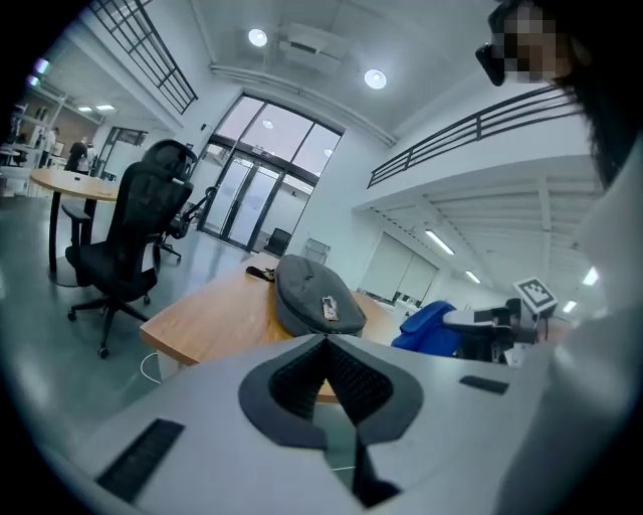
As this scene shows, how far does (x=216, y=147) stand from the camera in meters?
3.283

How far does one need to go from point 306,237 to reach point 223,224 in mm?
2363

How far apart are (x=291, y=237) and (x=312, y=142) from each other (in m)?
2.949

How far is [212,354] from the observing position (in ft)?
0.632

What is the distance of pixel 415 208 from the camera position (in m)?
2.956

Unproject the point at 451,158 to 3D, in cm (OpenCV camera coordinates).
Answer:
(169.3, -133.6, 143.8)

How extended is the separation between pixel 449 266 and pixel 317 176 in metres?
6.193

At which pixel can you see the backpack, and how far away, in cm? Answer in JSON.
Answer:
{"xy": [313, 297], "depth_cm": 41.0}

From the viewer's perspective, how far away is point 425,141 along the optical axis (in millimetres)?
2145

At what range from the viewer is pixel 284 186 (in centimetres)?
394.5

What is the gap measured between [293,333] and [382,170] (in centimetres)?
437.2

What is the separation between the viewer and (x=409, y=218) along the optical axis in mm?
3606

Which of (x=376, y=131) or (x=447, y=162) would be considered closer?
(x=447, y=162)

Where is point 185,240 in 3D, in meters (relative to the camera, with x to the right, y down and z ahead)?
(-2.823, -0.372, 2.466)

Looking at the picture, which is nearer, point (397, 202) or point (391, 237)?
point (397, 202)

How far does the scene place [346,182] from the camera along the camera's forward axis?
13.078ft

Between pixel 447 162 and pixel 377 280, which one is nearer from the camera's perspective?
pixel 447 162

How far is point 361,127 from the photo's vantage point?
3752 millimetres
